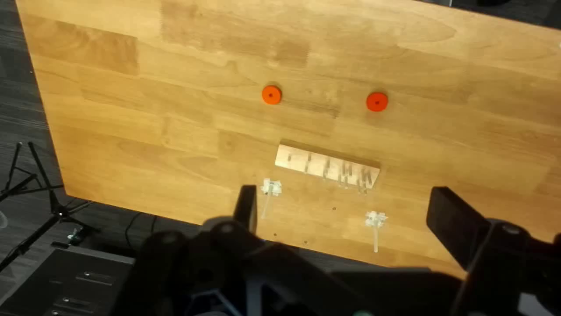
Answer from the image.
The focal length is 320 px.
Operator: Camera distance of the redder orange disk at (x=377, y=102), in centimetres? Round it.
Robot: 59
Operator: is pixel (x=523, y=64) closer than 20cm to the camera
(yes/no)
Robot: no
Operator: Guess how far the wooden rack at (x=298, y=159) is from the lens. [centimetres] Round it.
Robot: 68
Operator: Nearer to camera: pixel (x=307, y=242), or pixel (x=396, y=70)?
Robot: pixel (x=396, y=70)
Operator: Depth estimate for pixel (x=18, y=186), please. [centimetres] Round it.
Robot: 180
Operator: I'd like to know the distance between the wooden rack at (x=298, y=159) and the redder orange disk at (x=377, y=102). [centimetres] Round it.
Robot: 19
